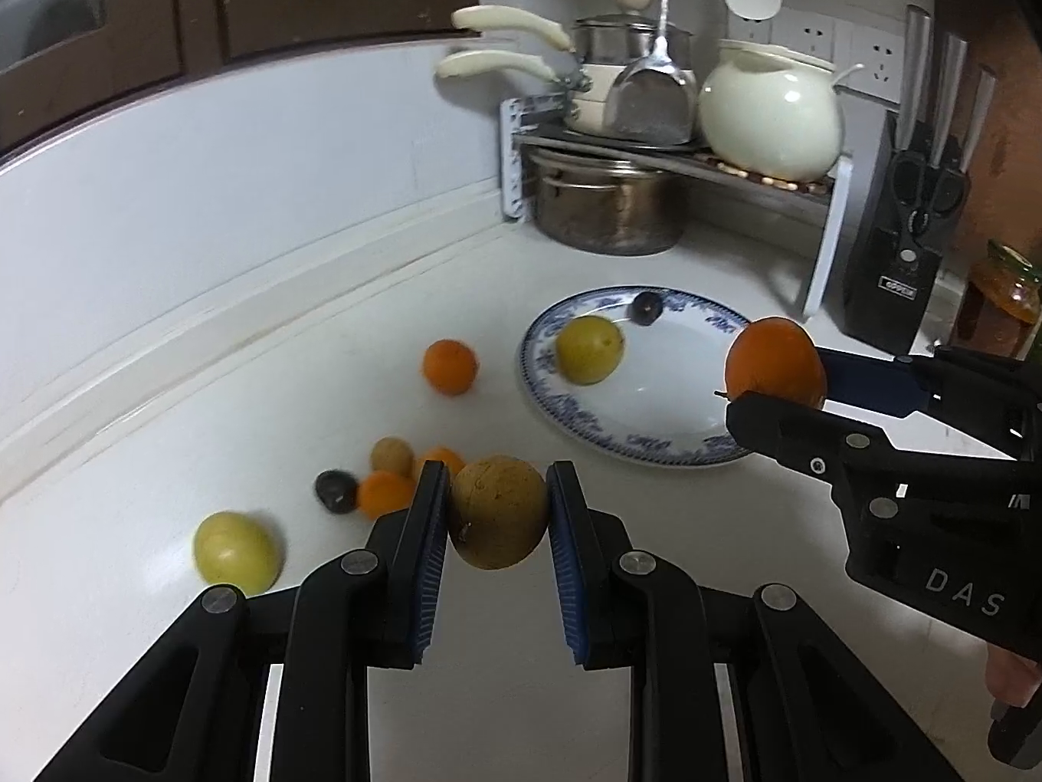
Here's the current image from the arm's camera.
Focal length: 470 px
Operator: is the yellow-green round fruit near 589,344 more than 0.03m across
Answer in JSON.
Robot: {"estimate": true}
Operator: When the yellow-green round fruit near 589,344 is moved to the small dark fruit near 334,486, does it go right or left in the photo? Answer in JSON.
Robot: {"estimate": "left"}
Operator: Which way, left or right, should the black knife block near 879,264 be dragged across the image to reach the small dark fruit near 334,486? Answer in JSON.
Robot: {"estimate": "left"}
